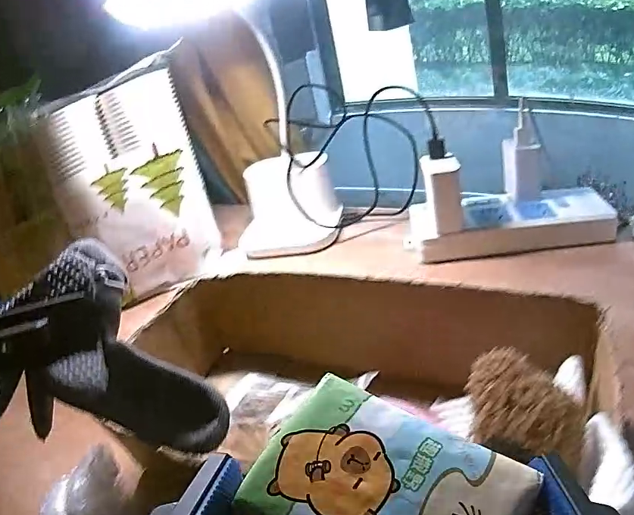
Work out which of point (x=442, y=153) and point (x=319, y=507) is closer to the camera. Point (x=319, y=507).
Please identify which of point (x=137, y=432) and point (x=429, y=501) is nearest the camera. Point (x=429, y=501).
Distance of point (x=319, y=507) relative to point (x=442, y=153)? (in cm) Roughly 33.7 cm.
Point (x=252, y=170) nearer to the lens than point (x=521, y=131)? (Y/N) N.
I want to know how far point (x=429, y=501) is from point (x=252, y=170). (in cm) Roughly 44.7 cm.
